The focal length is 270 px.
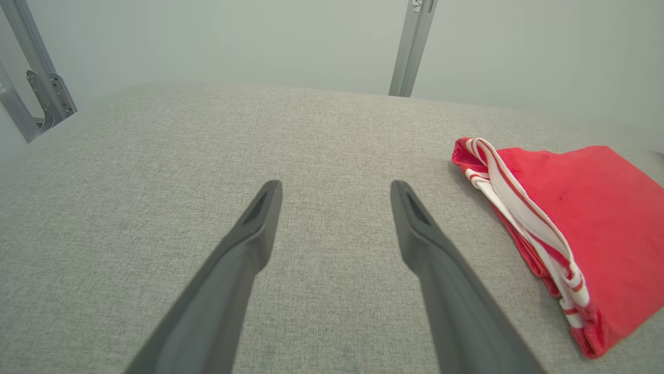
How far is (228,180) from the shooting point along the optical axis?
244mm

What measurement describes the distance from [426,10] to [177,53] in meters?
0.62

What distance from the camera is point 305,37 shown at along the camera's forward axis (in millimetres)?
648

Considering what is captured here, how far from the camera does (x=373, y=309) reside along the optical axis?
0.18m

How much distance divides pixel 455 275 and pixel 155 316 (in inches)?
6.81

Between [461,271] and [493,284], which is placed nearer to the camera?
[461,271]

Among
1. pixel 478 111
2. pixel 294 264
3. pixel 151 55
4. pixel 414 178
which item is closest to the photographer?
pixel 294 264

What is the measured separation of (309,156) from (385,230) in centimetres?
11.0

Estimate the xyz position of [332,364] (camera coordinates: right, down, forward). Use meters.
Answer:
(0.000, 0.099, 0.155)

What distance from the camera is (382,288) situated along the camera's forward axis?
0.19m

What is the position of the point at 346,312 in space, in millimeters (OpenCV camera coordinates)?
(9, 79, 174)

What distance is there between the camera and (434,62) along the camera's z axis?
0.71 meters

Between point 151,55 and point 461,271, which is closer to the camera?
point 461,271

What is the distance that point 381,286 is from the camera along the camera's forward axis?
18.8 cm

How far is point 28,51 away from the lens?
614 mm

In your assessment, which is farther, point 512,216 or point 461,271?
point 512,216

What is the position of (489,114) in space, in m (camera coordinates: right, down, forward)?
(0.237, -0.108, 0.406)

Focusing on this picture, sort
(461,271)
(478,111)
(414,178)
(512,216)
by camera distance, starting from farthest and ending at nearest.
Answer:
(478,111) > (414,178) > (512,216) > (461,271)

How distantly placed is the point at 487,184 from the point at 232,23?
2.145 feet

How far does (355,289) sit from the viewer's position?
184 millimetres

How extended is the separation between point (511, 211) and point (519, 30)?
26.19 inches

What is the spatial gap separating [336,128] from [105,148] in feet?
0.81

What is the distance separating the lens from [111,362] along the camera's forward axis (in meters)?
0.14
